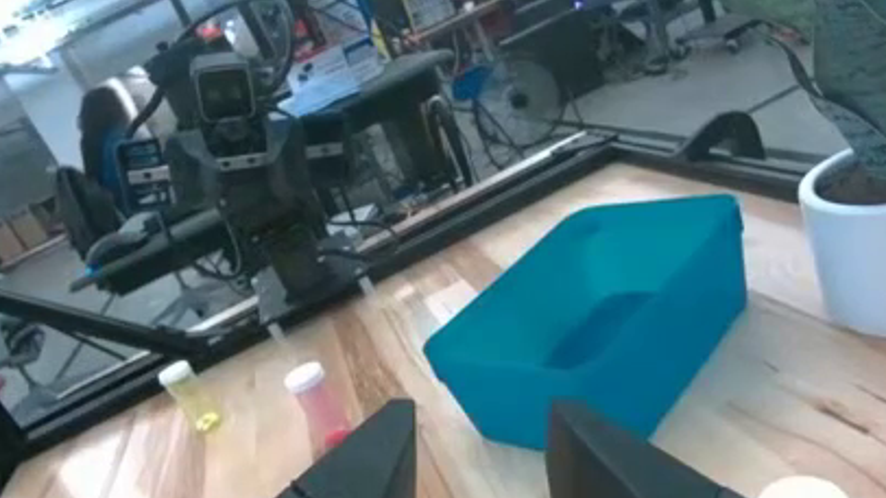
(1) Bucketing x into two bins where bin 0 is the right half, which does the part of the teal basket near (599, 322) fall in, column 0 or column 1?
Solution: Column 0.
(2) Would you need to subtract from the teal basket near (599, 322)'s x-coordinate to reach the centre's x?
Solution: Yes.
